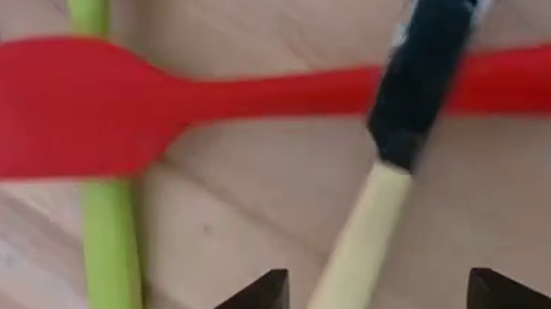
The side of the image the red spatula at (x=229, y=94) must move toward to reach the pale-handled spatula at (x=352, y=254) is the right.
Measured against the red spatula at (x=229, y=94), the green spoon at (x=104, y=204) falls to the left in the image.
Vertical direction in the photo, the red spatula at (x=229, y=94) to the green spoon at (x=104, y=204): down.
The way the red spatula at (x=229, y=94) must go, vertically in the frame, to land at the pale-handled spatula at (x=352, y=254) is down.
